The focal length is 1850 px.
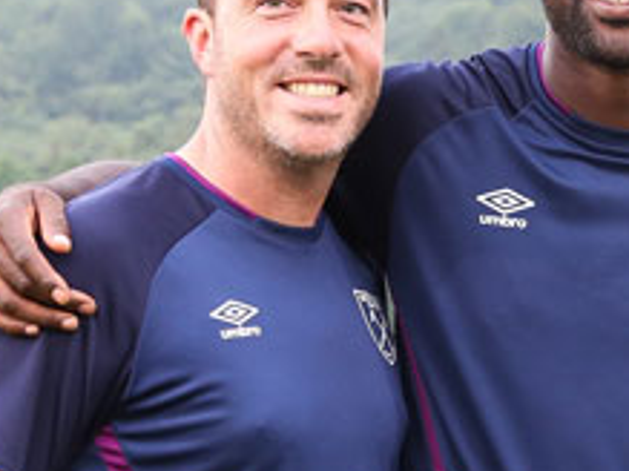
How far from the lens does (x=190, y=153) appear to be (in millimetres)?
3515

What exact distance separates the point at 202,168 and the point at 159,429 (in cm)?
53

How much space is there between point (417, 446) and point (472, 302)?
298 millimetres

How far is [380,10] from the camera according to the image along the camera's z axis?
3.51 metres

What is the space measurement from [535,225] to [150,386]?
0.85 m

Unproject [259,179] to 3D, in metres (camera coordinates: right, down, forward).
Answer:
(-0.10, -0.10, 3.42)

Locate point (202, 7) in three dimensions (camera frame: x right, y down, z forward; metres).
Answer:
(-0.20, -0.42, 3.51)

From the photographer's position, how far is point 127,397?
3216 millimetres

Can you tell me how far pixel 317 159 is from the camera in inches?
132

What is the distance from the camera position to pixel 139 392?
3214mm

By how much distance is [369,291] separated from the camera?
11.7 feet

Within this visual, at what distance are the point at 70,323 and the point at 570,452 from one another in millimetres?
952

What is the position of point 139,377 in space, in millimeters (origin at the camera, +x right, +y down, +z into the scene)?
(-295, 243, 3213)

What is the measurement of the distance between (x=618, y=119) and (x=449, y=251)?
429 millimetres

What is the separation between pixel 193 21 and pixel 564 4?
0.72m

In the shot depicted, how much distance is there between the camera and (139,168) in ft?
11.9

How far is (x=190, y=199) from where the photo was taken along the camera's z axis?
3.39 metres

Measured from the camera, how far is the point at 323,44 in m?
3.34
